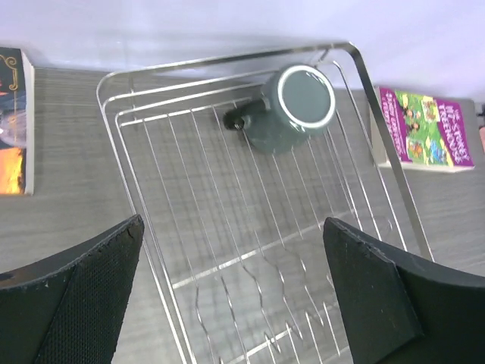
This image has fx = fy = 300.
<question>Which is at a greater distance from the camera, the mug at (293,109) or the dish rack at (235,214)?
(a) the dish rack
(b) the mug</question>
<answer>(a)</answer>
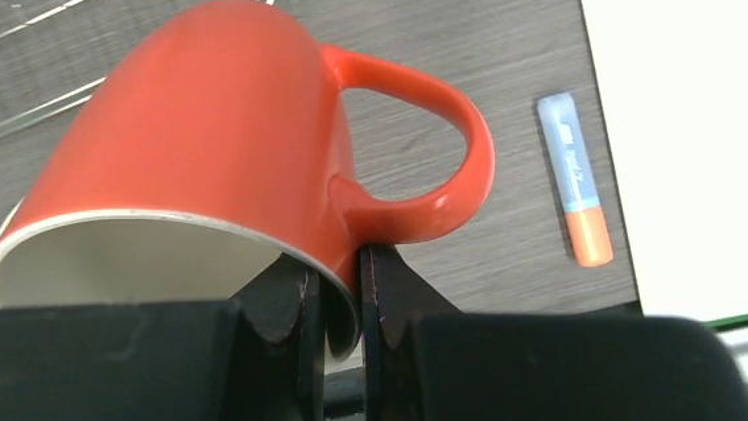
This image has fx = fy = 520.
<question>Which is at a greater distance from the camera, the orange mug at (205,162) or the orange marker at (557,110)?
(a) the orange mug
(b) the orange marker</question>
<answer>(b)</answer>
